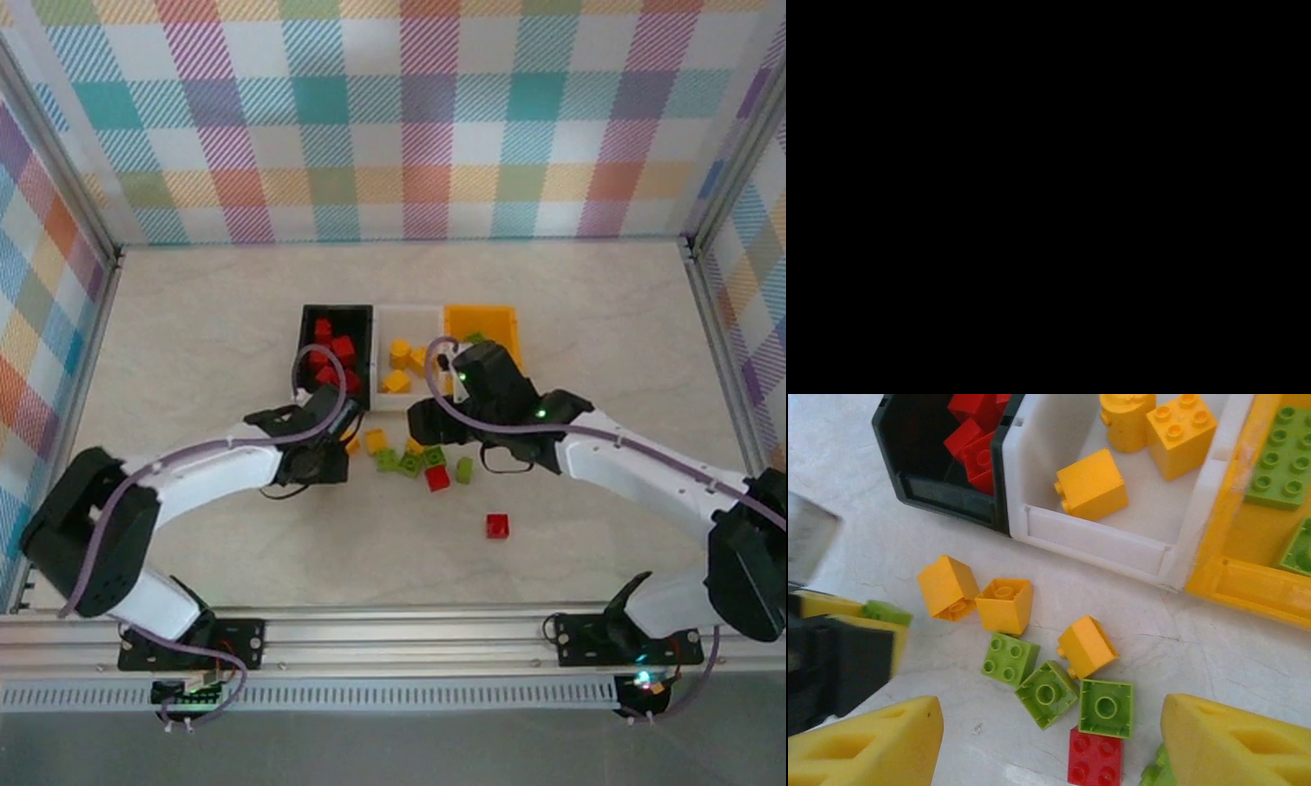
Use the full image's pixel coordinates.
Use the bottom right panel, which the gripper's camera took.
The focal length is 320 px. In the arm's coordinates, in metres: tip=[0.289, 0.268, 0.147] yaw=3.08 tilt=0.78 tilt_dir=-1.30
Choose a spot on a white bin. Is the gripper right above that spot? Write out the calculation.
White bin: pixel (1098, 537)
Going straight down, the gripper lands at: (1107, 694)
Gap right in the picture ≈ 0.004 m
Gap up in the picture ≈ 0.093 m
Picture right, in the arm's axes = (cos(yaw), sin(yaw)) = (cos(3.08), sin(3.08)) = (-0.998, 0.062)
Picture up, in the arm's axes = (-sin(yaw), cos(yaw)) = (-0.062, -0.998)
Move = gap right * picture right + gap up * picture up = 0.004 * (-0.998, 0.062) + 0.093 * (-0.062, -0.998) = (-0.010, -0.093) m
New position = tip + move = (0.289, 0.268) + (-0.010, -0.093) = (0.279, 0.175) m
Distance to move = sqrt((-0.010)^2 + (-0.093)^2) = 0.094 m
Lined up (within 0.02 m)? 0.094 >= 0.02, so no
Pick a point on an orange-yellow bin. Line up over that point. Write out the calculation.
Orange-yellow bin: pixel (1254, 586)
Going straight down, the gripper lands at: (1107, 694)
Gap right in the picture ≈ 0.082 m
Gap up in the picture ≈ 0.054 m
Picture right, in the arm's axes = (cos(yaw), sin(yaw)) = (cos(3.08), sin(3.08)) = (-0.998, 0.062)
Picture up, in the arm's axes = (-sin(yaw), cos(yaw)) = (-0.062, -0.998)
Move = gap right * picture right + gap up * picture up = 0.082 * (-0.998, 0.062) + 0.054 * (-0.062, -0.998) = (-0.085, -0.049) m
New position = tip + move = (0.289, 0.268) + (-0.085, -0.049) = (0.204, 0.219) m
Distance to move = sqrt((-0.085)^2 + (-0.049)^2) = 0.098 m
Already lined up (within 0.02 m)? 0.098 >= 0.02, so no
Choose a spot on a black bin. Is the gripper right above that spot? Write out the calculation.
Black bin: pixel (944, 492)
Going straight down, the gripper lands at: (1107, 694)
Gap right in the picture ≈ -0.113 m
Gap up in the picture ≈ 0.150 m
Picture right, in the arm's axes = (cos(yaw), sin(yaw)) = (cos(3.08), sin(3.08)) = (-0.998, 0.062)
Picture up, in the arm's axes = (-sin(yaw), cos(yaw)) = (-0.062, -0.998)
Move = gap right * picture right + gap up * picture up = -0.113 * (-0.998, 0.062) + 0.150 * (-0.062, -0.998) = (0.103, -0.157) m
New position = tip + move = (0.289, 0.268) + (0.103, -0.157) = (0.392, 0.111) m
Distance to move = sqrt(0.103^2 + (-0.157)^2) = 0.188 m
Lined up (within 0.02 m)? 0.188 >= 0.02, so no
